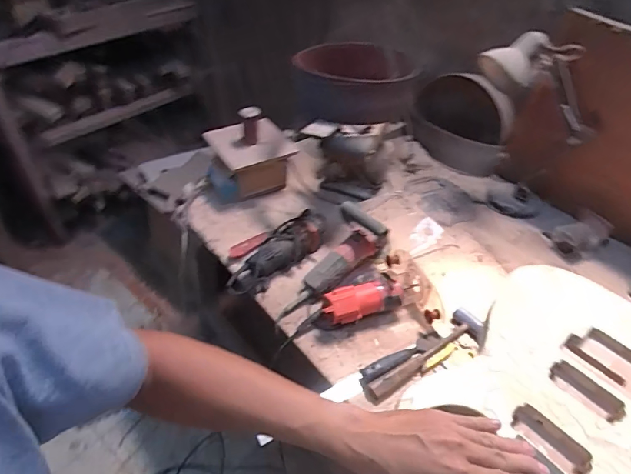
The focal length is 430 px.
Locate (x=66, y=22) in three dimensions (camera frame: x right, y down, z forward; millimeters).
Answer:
(-874, -750, 1489)

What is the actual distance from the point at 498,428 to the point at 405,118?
43.95 inches

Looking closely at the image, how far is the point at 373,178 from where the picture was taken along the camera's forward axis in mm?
1213

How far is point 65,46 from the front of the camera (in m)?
1.530

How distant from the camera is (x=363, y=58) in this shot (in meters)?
1.073

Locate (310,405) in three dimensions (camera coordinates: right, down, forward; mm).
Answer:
(-5, 161, 409)

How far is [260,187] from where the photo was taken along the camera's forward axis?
3.903ft

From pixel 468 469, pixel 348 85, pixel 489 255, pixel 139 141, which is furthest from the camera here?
pixel 139 141

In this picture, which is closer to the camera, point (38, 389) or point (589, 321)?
point (38, 389)

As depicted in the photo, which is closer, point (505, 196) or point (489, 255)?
point (489, 255)

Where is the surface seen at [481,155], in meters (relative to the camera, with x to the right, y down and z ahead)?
(0.508, -0.250, 1.336)

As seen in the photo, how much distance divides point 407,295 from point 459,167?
611mm

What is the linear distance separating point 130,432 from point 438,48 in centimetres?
158.6

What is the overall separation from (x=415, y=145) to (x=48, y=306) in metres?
1.259

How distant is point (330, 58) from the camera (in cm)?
109.4

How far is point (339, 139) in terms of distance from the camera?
39.02 inches

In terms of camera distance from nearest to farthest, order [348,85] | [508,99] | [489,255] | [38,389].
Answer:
[38,389], [348,85], [489,255], [508,99]

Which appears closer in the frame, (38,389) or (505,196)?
(38,389)

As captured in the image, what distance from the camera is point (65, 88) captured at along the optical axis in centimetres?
150.0

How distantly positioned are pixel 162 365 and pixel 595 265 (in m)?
1.086

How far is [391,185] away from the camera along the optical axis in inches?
50.45

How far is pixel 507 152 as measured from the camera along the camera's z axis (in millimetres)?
1302

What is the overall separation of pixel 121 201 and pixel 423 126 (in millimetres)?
1416
